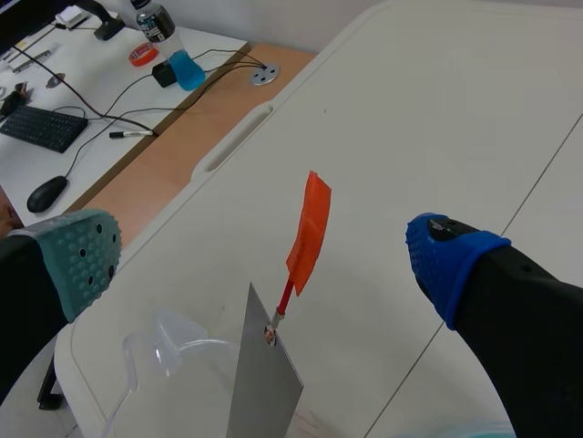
* **estimated 3D distance, the spot at (x=160, y=151) to the spot at (x=514, y=32) (cm):** 69.7
* **estimated 3D distance, the spot at (x=127, y=305) to the spot at (x=112, y=21) (cm):** 136.2
* **estimated 3D distance, the spot at (x=341, y=26) to the spot at (x=470, y=206) (cm):** 57.6
